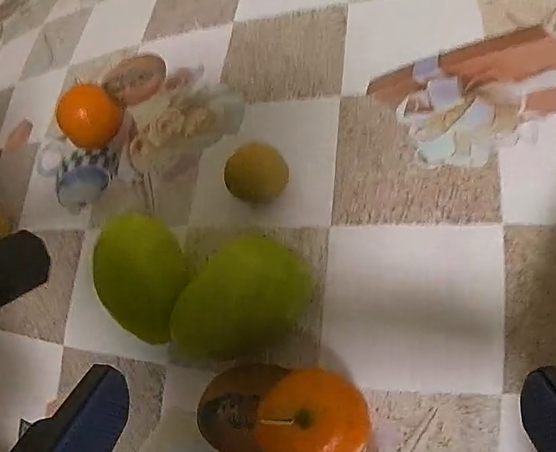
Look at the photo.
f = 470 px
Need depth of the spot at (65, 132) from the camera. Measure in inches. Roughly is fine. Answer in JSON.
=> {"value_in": 9}
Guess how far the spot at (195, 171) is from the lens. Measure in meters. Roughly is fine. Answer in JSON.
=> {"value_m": 0.22}
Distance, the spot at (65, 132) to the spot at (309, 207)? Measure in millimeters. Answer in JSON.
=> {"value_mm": 140}
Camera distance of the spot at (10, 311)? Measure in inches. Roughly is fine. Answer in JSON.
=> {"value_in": 9}
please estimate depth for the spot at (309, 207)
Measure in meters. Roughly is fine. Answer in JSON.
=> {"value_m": 0.19}
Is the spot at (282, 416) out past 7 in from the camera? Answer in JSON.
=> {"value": false}
